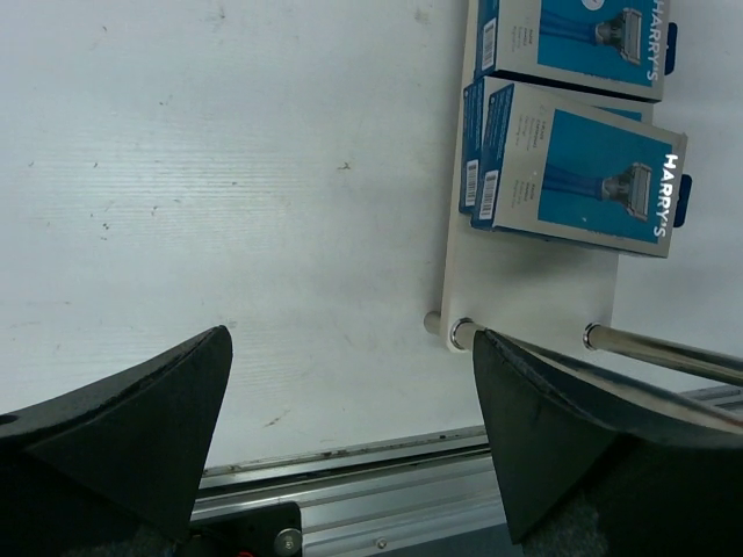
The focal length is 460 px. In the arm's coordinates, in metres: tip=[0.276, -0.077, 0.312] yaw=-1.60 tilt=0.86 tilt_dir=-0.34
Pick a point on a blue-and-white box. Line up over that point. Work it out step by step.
Blue-and-white box: pixel (605, 45)
Spot straight below the gripper: (264, 278)
Error right in the image ≈ 0.296 m
Error up in the image ≈ 0.214 m
Image right, in the arm's axes = (cos(yaw), sin(yaw)) = (cos(-1.60), sin(-1.60)) = (-0.029, -1.000)
Image up, in the arm's axes = (-sin(yaw), cos(yaw)) = (1.000, -0.029)
Move = error right × image right + error up × image up = 0.296 × (-0.029, -1.000) + 0.214 × (1.000, -0.029) = (0.205, -0.302) m
Target = tip + move = (0.276, -0.077) + (0.205, -0.302) = (0.481, -0.379) m
Distance to move = √(0.205² + (-0.302)²) = 0.365 m
Already lined up (within 0.02 m)? 0.365 ≥ 0.02, so no
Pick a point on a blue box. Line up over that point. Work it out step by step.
Blue box: pixel (478, 93)
Spot straight below the gripper: (264, 278)
Error right in the image ≈ 0.170 m
Error up in the image ≈ 0.160 m
Image right, in the arm's axes = (cos(yaw), sin(yaw)) = (cos(-1.60), sin(-1.60)) = (-0.029, -1.000)
Image up, in the arm's axes = (-sin(yaw), cos(yaw)) = (1.000, -0.029)
Move = error right × image right + error up × image up = 0.170 × (-0.029, -1.000) + 0.160 × (1.000, -0.029) = (0.155, -0.175) m
Target = tip + move = (0.276, -0.077) + (0.155, -0.175) = (0.431, -0.252) m
Distance to move = √(0.155² + (-0.175)²) = 0.234 m
Already lined up (within 0.02 m)? 0.234 ≥ 0.02, so no
